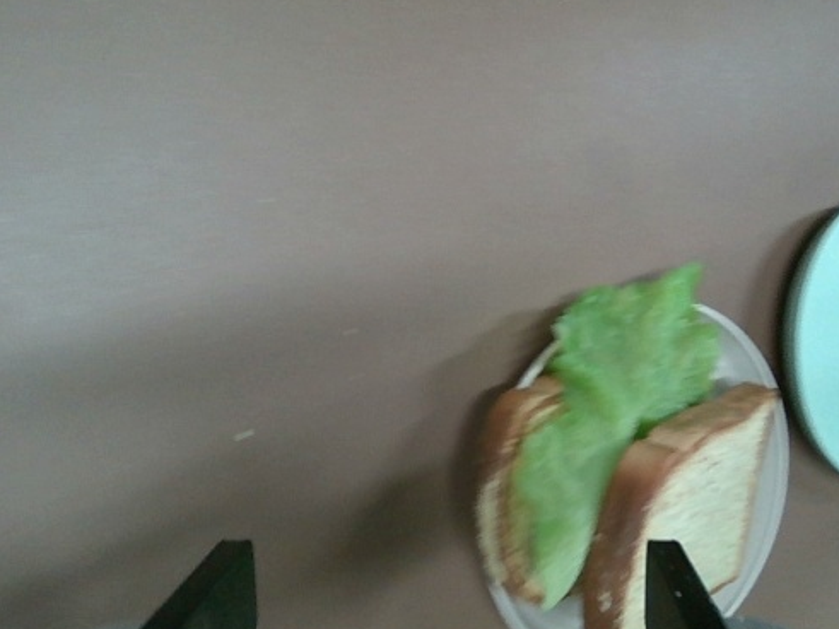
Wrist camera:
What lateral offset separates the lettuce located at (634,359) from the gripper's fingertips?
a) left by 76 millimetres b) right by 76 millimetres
b
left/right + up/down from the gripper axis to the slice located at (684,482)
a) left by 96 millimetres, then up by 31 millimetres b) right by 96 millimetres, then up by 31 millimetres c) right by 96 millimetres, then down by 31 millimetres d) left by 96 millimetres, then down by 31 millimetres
c
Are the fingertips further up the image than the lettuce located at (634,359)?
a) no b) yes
a
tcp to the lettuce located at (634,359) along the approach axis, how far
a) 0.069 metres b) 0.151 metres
b
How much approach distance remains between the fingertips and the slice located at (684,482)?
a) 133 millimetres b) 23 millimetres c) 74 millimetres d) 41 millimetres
a
